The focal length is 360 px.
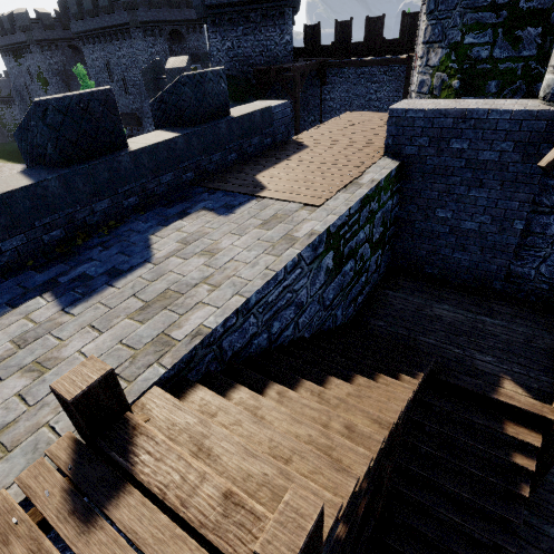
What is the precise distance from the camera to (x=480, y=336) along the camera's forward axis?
7424 millimetres

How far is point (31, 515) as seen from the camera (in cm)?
213

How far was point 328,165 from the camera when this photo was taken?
8041 millimetres

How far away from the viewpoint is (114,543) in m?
1.94

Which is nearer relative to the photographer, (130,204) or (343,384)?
(343,384)

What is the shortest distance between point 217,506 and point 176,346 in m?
1.74

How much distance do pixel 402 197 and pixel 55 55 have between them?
55651mm

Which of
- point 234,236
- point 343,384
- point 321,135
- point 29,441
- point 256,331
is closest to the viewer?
point 29,441

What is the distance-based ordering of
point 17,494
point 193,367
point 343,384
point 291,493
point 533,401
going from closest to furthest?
point 291,493, point 17,494, point 193,367, point 343,384, point 533,401

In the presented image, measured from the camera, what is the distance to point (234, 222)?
5931mm

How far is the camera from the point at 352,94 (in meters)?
22.5

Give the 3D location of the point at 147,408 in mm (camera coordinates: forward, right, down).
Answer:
(2900, -1091, 1105)

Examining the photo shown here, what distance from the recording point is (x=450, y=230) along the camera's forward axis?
27.7 ft

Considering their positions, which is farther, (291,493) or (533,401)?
(533,401)

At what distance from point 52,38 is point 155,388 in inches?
2306

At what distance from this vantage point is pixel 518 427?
19.4 feet

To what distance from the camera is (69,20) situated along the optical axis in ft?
121

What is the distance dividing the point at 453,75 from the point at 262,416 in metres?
12.5

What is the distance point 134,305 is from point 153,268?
84 centimetres

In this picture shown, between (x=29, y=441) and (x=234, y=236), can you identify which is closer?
(x=29, y=441)

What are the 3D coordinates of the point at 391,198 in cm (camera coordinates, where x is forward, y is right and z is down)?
(813, 251, -172)

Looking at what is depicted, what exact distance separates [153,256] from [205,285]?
1218 mm

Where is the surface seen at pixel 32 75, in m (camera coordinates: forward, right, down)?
(46.15, -32.59, -26.80)
